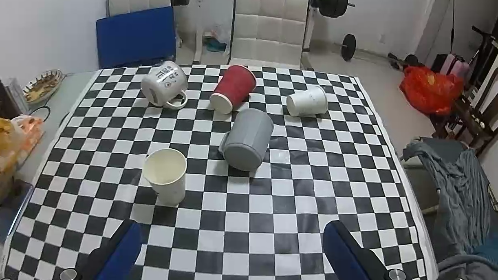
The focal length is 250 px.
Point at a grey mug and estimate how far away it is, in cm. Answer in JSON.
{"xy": [248, 140], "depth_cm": 44.6}
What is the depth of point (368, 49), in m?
2.432
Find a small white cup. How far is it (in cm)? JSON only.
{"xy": [308, 100], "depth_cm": 56.7}
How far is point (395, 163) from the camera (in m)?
0.519
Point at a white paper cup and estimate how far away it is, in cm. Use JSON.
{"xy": [166, 176], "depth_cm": 39.6}
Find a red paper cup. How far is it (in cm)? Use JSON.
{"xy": [234, 89], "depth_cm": 56.5}
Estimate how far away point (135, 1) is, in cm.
116.2
